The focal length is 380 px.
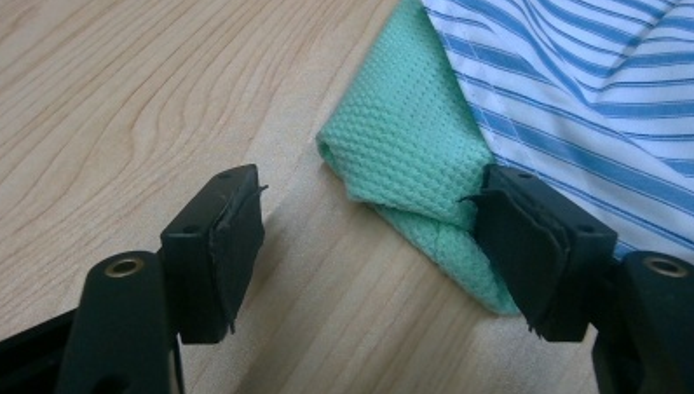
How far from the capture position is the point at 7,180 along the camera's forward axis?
0.111 m

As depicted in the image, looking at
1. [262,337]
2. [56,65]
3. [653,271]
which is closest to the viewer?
[653,271]

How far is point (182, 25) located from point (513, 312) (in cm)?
14.6

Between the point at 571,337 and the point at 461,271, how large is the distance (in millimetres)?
32

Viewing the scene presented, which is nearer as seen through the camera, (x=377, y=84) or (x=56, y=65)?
(x=377, y=84)

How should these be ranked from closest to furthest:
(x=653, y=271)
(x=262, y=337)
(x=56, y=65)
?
(x=653, y=271) < (x=262, y=337) < (x=56, y=65)

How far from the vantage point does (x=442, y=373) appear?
92 millimetres

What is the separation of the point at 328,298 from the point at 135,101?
9.1cm

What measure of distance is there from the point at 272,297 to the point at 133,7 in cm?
12.4

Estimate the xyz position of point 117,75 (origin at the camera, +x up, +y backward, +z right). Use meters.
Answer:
(0.042, -0.129, -0.079)

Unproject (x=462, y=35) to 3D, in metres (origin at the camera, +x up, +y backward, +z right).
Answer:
(0.043, -0.102, 0.031)

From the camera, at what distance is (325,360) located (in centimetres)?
9.3

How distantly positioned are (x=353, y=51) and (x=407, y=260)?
0.256ft

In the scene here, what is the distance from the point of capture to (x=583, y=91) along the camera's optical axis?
0.104 meters

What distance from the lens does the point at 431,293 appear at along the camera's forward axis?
100mm

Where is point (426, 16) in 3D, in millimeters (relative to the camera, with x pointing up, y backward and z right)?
(52, -110, 23)

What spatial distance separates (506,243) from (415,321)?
1.29 inches

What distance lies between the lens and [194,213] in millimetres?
72

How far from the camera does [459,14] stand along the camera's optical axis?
0.108 metres

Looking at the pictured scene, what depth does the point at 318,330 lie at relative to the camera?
0.096 meters

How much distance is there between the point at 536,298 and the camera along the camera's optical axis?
2.78 inches

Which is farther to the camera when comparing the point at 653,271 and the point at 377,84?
the point at 377,84

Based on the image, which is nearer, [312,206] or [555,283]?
[555,283]
